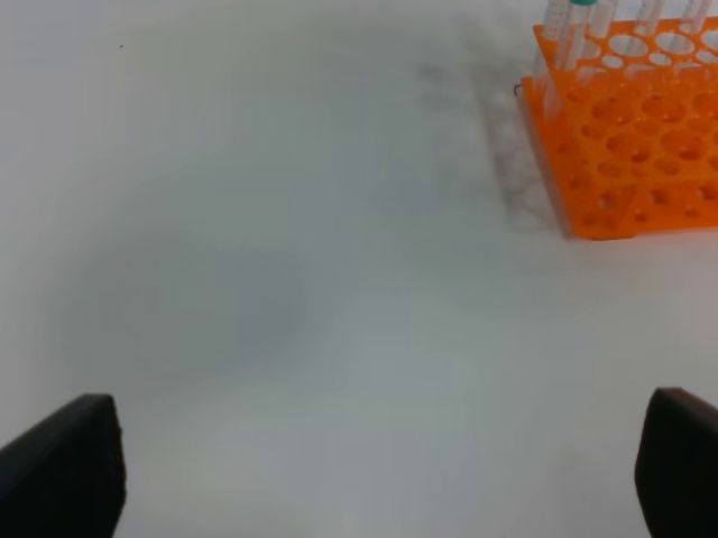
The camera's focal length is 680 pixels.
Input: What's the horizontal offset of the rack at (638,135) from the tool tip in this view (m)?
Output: Right by 0.157 m.
